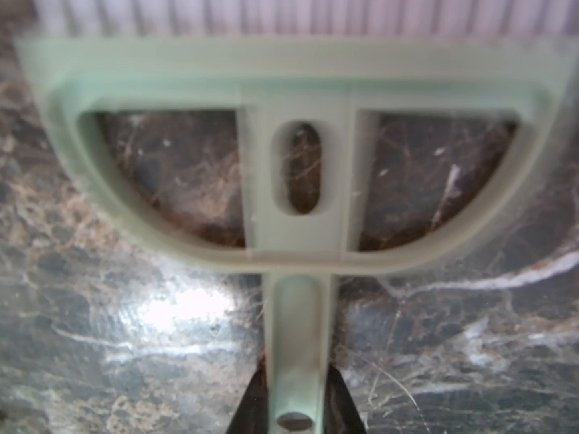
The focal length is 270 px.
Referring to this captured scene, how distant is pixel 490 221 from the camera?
0.073m

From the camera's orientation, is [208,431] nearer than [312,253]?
No

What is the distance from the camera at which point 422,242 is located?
0.075 meters

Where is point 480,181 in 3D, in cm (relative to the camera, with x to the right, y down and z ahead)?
(4.9, -0.8, 6.9)

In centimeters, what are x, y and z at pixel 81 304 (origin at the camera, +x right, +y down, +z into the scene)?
(-6.4, 2.6, 8.4)

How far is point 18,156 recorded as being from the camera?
0.069 meters

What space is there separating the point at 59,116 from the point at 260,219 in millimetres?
52

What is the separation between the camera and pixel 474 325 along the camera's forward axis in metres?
0.084

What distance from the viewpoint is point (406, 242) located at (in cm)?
7.5

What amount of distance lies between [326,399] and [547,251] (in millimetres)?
76

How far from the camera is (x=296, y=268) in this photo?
7.3 cm

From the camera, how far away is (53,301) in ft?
0.274

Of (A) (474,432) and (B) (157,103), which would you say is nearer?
(B) (157,103)

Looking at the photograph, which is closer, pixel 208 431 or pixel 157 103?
pixel 157 103

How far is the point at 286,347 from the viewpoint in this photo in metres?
0.085

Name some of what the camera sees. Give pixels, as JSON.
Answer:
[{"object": "pale green brush", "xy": [298, 71]}]

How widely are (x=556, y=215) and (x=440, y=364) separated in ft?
0.181

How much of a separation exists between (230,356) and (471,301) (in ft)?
0.260
